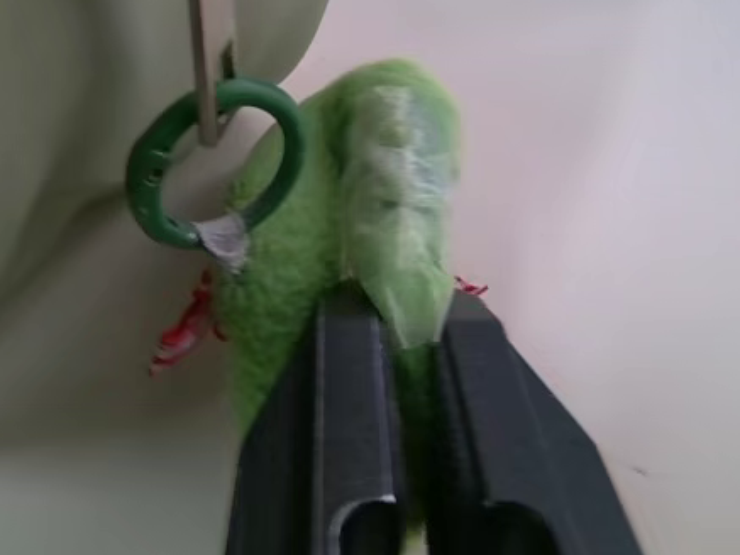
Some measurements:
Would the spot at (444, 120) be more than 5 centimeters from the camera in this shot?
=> Yes
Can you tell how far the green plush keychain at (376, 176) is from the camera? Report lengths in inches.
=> About 3.3 inches
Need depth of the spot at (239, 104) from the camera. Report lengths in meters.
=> About 0.090 meters
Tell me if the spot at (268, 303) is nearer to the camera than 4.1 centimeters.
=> No
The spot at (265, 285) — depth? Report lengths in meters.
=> About 0.090 meters
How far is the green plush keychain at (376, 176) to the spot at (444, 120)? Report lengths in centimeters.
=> About 1.8 centimeters
